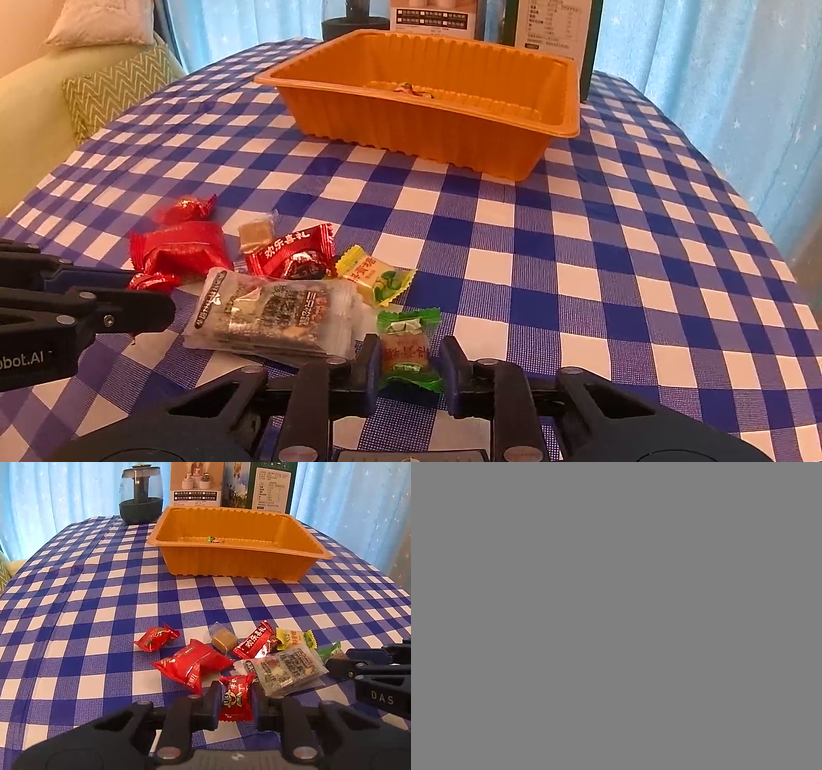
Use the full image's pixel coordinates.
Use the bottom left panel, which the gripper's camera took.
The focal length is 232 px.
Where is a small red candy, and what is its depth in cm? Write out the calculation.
Position in the image: (237, 701)
Opposite edges: (237, 674), (237, 722)
Span in the image = 722 - 674 = 48 px
Real span ~ 3.0 cm
Depth = focal length * real span / span in the image = 232 * 3.0 / 48 = 14.5 cm
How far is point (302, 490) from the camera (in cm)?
78.8
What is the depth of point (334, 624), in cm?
29.4
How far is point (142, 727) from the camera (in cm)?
7.6
